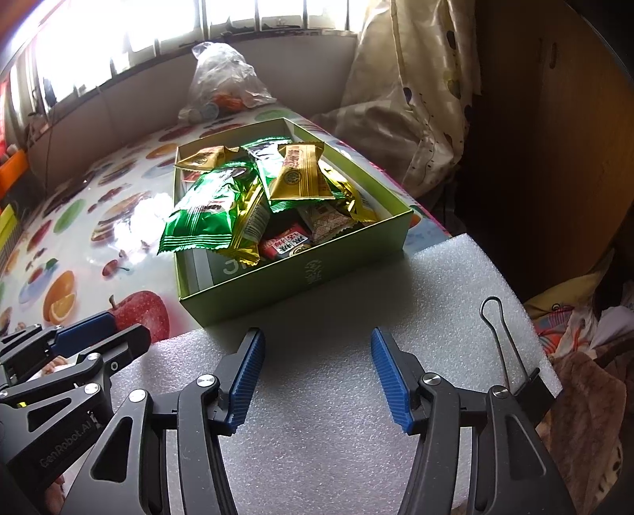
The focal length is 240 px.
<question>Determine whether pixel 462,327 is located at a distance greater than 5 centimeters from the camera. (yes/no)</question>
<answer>yes</answer>
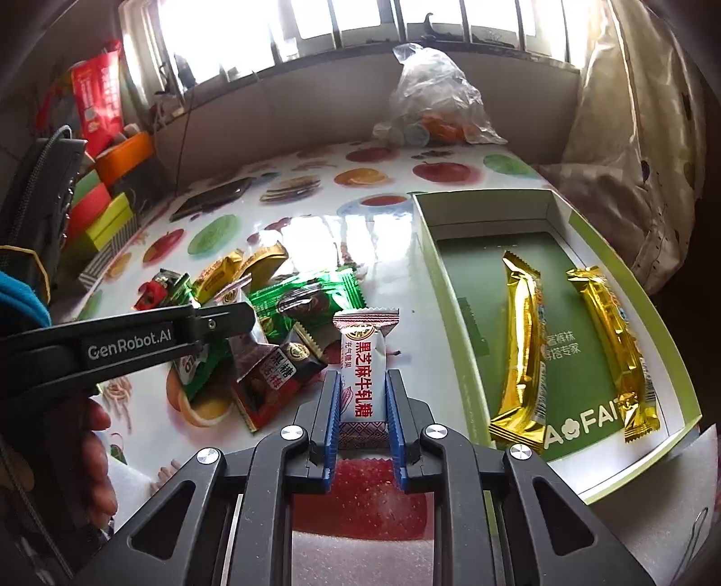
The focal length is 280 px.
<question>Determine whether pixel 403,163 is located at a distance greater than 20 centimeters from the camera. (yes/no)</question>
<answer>yes</answer>
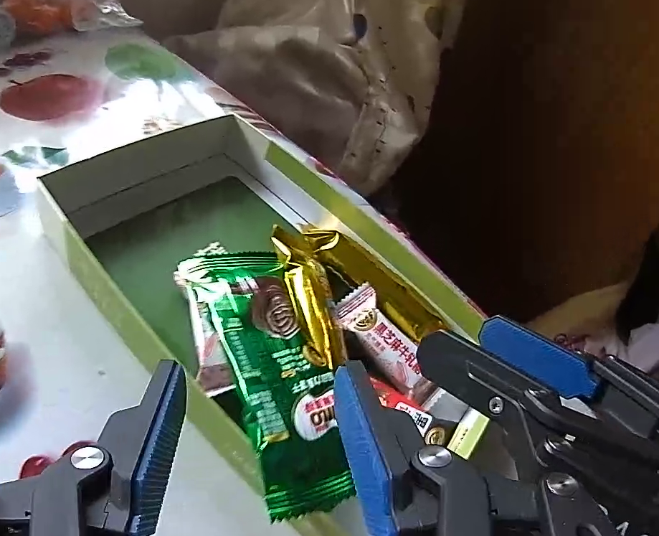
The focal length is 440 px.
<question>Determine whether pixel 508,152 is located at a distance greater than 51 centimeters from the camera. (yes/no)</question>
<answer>yes</answer>
